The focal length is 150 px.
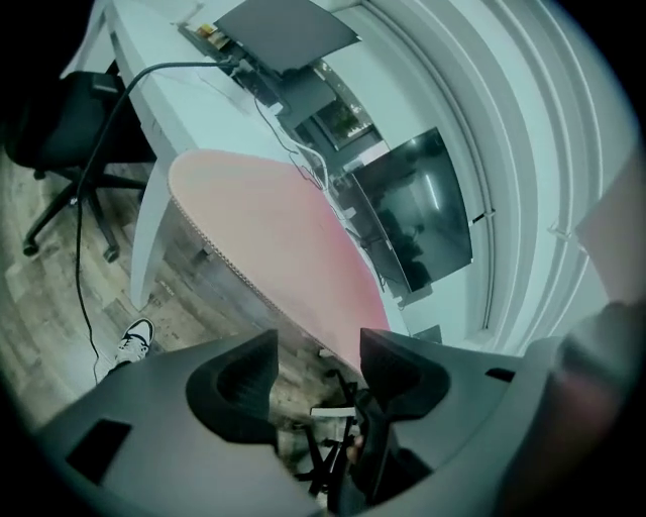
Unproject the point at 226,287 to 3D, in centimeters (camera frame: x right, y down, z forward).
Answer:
(-57.1, 18.8, 80.9)

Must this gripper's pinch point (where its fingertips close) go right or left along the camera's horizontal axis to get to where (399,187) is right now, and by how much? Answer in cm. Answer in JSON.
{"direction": "right", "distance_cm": 26.4}

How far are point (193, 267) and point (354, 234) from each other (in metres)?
0.838

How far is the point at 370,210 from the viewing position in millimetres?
549

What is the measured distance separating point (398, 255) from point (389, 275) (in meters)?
0.219

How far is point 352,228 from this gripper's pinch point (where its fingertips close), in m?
0.625

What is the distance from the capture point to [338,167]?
89.0cm

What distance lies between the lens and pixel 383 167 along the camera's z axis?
1.528 ft

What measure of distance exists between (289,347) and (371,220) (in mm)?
992

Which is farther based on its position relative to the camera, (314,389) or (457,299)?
(457,299)

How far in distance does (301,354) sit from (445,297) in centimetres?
130.7

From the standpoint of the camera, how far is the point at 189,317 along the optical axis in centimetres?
55.7

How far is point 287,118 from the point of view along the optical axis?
50.4 cm

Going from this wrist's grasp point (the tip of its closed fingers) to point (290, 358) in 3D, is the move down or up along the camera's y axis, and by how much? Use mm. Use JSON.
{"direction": "down", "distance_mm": 673}

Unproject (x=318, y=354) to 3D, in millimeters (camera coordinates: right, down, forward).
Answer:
(-42, 854, 1179)

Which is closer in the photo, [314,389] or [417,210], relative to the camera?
[417,210]

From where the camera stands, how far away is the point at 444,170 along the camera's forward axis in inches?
16.98

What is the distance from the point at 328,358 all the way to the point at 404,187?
1449 millimetres

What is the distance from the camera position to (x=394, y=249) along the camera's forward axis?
0.614m

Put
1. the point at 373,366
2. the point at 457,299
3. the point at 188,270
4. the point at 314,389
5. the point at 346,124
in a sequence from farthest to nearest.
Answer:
the point at 457,299 > the point at 314,389 > the point at 346,124 > the point at 188,270 > the point at 373,366

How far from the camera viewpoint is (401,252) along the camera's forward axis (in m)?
0.617

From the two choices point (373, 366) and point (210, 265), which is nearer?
point (373, 366)

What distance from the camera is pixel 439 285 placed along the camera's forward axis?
106.9 cm

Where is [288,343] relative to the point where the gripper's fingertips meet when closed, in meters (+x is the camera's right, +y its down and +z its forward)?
(-0.259, 0.580, 0.884)

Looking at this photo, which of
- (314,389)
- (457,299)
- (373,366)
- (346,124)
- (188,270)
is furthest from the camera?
(457,299)

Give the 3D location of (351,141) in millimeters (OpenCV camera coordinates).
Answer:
(177, -708, 817)

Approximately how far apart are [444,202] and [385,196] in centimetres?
25.0
